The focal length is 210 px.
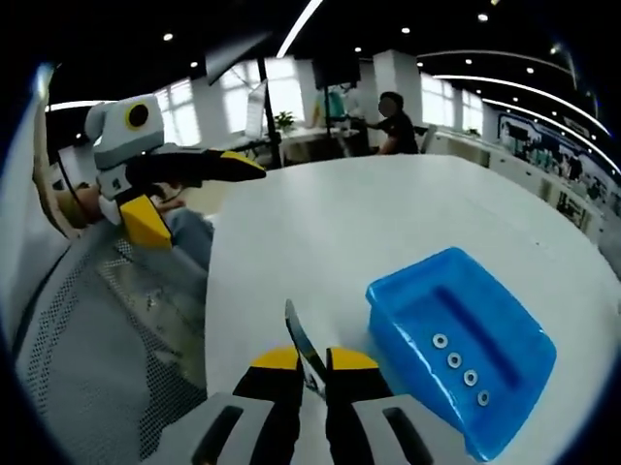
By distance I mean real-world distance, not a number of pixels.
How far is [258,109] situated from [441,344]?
89.6 cm

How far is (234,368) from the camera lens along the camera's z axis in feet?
0.500

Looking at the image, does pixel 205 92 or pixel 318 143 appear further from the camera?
pixel 205 92

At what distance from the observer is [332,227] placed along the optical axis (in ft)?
1.083

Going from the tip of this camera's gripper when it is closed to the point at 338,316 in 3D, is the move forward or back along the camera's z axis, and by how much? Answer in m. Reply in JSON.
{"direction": "forward", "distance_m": 0.069}

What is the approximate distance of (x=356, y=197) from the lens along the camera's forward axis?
423mm

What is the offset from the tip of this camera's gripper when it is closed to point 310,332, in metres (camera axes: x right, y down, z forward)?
(-0.006, 0.019, 0.057)

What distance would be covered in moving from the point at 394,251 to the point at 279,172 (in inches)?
19.60

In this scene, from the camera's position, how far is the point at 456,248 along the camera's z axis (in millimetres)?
175

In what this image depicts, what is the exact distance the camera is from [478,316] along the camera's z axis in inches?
5.88

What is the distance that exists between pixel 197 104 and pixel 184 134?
0.668m

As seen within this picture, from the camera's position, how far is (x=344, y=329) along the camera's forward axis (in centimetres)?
18.1

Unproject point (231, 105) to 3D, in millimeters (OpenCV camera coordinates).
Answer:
(-1592, -2780, 3041)

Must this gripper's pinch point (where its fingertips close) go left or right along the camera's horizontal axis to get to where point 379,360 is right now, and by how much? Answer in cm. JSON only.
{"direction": "right", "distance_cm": 5.3}

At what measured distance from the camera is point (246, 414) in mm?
44

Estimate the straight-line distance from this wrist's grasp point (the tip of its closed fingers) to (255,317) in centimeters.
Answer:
9.9

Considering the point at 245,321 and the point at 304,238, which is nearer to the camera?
the point at 245,321

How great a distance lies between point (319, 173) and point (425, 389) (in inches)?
22.85

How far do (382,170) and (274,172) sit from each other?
357mm

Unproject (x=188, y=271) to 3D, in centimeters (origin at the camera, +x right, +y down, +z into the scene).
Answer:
(-16.7, 3.2, 23.8)

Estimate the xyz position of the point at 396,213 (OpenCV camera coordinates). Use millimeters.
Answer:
(152, -63, 351)

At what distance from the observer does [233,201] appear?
1.550 ft

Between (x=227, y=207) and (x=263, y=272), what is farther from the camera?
(x=227, y=207)

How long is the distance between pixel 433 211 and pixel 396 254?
0.172 m

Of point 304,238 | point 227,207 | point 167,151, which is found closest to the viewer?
point 167,151

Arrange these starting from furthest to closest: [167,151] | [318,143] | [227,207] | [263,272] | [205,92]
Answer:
[205,92] → [318,143] → [227,207] → [263,272] → [167,151]

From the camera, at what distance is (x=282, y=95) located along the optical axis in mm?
3226
